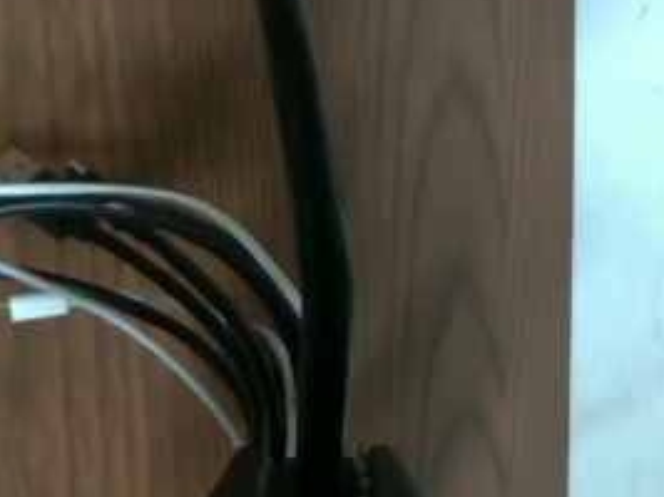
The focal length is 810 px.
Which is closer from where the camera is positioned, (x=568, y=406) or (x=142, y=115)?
(x=142, y=115)

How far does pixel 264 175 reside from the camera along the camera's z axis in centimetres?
36.4

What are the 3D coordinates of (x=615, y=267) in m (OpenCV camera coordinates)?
(0.175, 0.011, 0.503)

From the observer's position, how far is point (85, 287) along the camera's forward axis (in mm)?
315

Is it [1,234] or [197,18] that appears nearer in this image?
[1,234]

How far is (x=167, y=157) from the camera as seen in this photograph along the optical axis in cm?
33.2

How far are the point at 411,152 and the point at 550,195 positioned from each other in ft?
0.409

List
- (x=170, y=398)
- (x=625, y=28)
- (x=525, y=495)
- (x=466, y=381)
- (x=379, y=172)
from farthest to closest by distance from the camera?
(x=525, y=495) > (x=466, y=381) > (x=625, y=28) > (x=379, y=172) > (x=170, y=398)

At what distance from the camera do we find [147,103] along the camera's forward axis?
321 millimetres

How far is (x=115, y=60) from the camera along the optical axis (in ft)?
1.011

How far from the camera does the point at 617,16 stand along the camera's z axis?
447 mm

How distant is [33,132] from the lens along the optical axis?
29.6cm

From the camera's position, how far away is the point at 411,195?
42.3cm

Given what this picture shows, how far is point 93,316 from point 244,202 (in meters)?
0.082

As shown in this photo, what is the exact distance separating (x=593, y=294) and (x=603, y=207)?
61 mm

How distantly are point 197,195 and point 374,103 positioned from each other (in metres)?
0.103

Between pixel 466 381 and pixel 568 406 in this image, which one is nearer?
pixel 466 381

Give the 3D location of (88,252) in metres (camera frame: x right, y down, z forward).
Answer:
(-0.098, 0.001, 0.322)

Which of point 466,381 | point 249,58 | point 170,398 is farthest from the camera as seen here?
point 466,381

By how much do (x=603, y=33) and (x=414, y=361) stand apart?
0.215m

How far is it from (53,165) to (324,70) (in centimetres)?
13.1

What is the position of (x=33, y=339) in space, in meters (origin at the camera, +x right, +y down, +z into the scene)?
(-0.118, 0.036, 0.318)

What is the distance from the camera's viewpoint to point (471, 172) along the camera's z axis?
44.7 cm
